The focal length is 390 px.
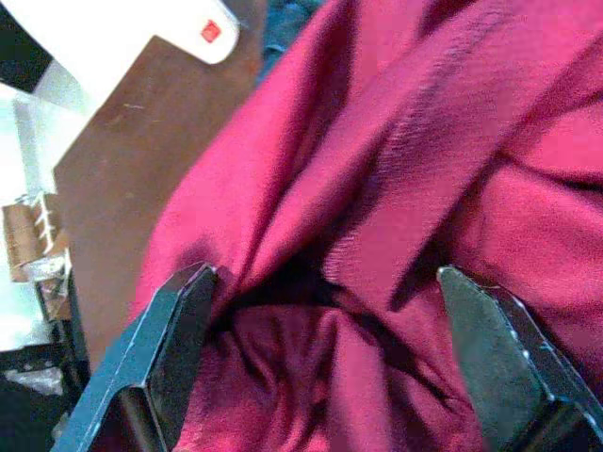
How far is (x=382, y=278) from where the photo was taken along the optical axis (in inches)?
4.26

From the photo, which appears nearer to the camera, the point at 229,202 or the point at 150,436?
the point at 150,436

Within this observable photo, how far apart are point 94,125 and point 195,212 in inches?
22.71

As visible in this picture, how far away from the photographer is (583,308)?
86mm

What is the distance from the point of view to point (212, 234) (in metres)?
0.12

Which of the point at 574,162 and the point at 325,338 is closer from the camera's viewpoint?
the point at 574,162

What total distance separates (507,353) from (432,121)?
0.179ft

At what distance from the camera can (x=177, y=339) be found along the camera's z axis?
7.9cm

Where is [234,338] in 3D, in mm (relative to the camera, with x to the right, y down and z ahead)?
(-20, 34, 112)

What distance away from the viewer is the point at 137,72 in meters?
0.55

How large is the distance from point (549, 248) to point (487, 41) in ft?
0.17

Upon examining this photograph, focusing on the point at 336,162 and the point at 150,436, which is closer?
the point at 150,436

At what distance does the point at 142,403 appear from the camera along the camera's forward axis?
6.7 cm

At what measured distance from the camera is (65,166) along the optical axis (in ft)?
2.07

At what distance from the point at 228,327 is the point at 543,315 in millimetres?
85

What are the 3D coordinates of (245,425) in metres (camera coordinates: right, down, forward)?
(-0.014, 0.051, 0.097)

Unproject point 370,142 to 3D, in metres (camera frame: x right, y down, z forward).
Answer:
(0.017, -0.020, 0.094)

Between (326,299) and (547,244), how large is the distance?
0.07 meters

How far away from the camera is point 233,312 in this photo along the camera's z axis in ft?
0.39

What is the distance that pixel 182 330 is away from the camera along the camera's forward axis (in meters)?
0.08
